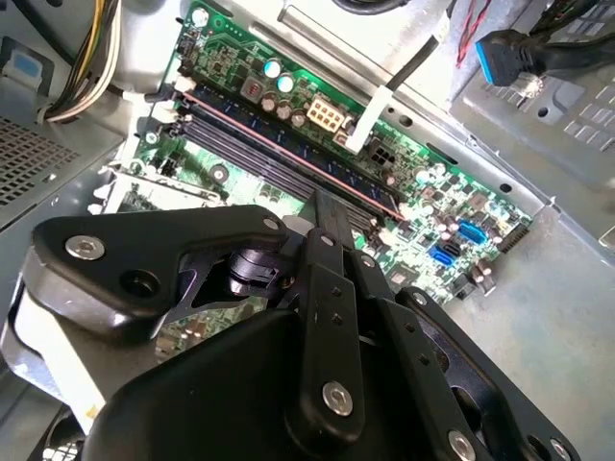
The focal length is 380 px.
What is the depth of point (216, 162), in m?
0.23
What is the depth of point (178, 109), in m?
0.21
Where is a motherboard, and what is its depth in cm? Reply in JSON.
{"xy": [255, 130], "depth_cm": 19.4}
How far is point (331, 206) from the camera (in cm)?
15.6
